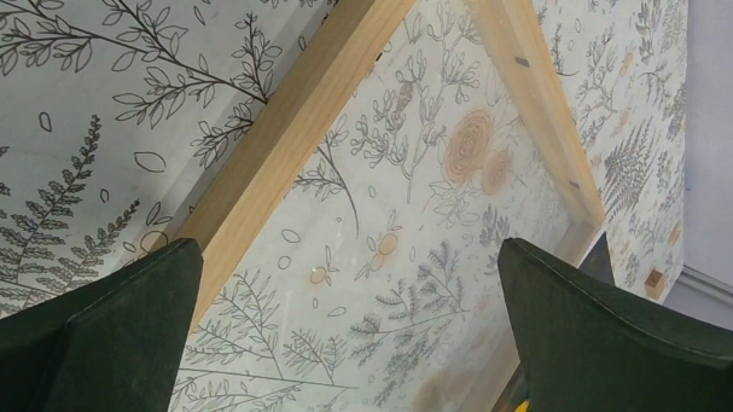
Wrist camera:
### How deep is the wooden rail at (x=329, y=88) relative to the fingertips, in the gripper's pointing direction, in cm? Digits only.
4.8

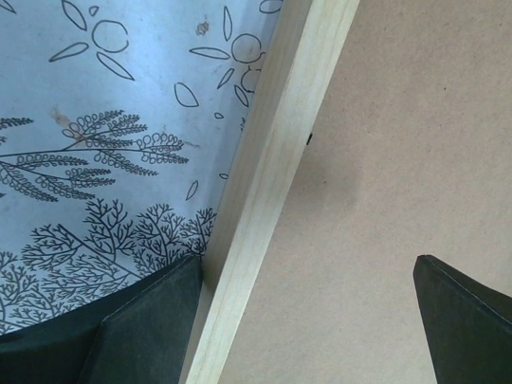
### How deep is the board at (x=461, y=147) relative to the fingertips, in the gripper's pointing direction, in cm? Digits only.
6.4

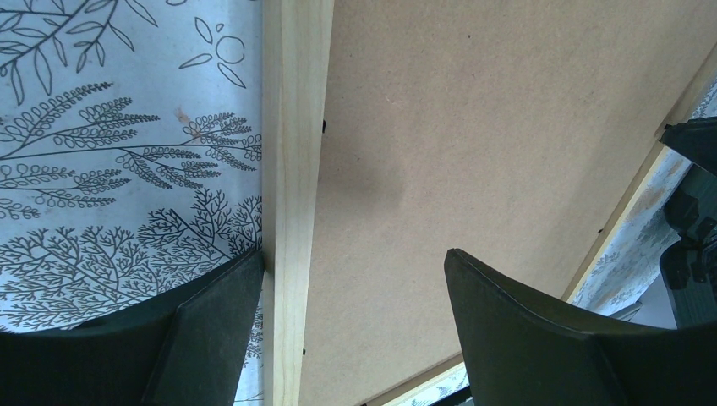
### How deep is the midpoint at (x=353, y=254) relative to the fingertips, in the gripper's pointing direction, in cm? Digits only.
1.2

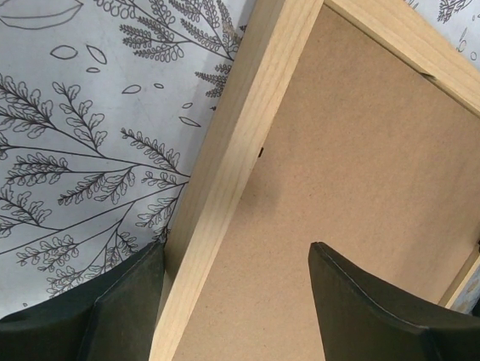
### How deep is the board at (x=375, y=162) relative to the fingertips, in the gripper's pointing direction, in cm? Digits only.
6.0

